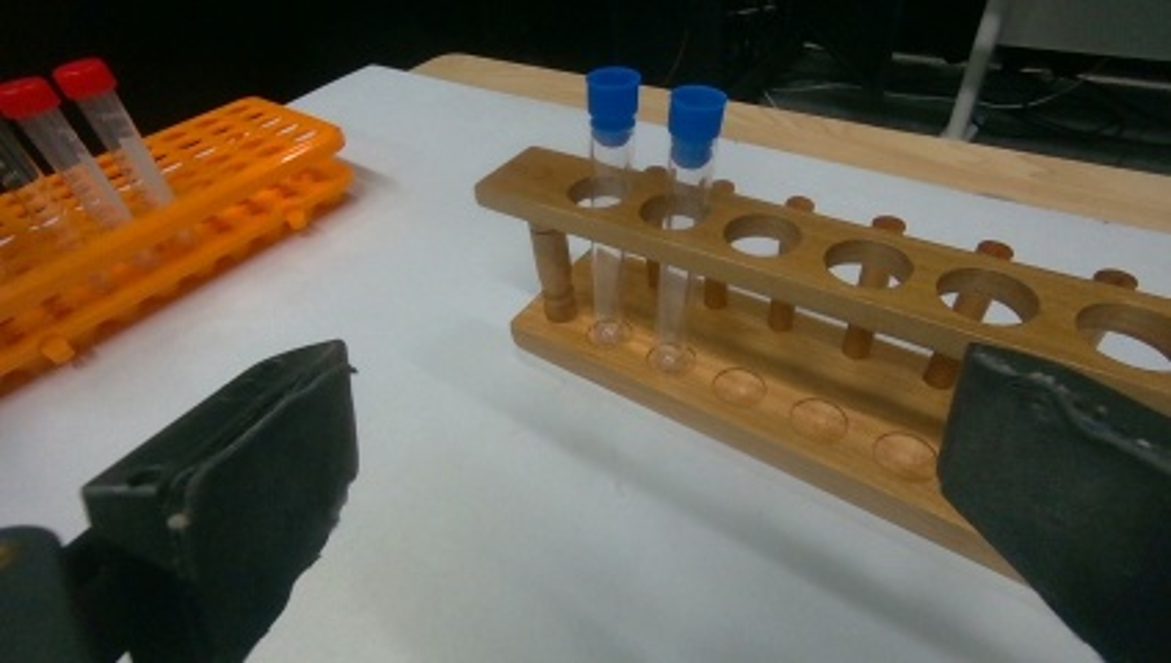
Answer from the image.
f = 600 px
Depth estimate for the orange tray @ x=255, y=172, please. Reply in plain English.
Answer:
The distance from the camera to the orange tray @ x=255, y=172 is 34.2 centimetres.
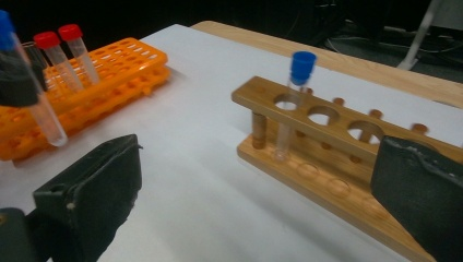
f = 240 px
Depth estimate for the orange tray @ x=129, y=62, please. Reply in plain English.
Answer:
The distance from the camera to the orange tray @ x=129, y=62 is 35.0 centimetres.
